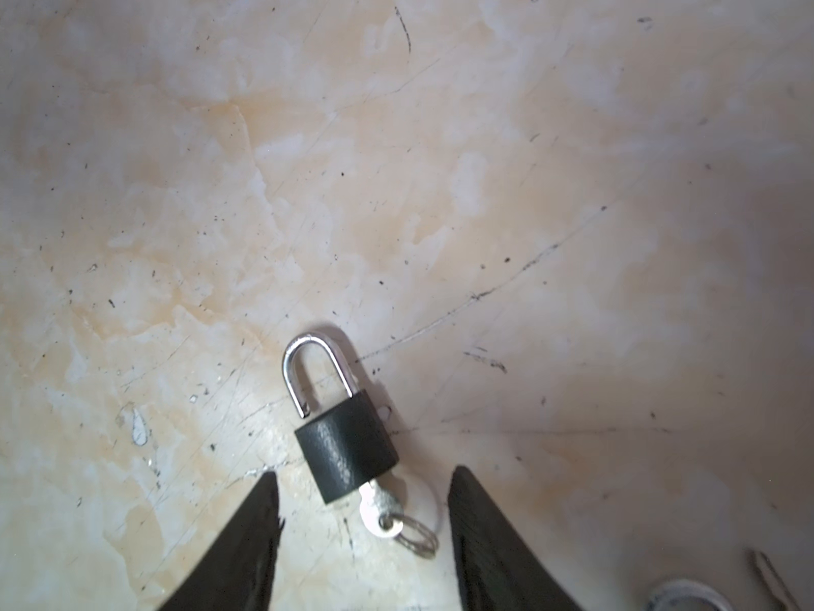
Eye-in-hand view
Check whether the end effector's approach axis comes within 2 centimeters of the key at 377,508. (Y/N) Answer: N
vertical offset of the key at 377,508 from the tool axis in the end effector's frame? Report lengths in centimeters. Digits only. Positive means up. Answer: -3.9
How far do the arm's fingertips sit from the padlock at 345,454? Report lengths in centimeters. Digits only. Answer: 3.1
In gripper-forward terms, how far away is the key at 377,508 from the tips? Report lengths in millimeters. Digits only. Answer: 22
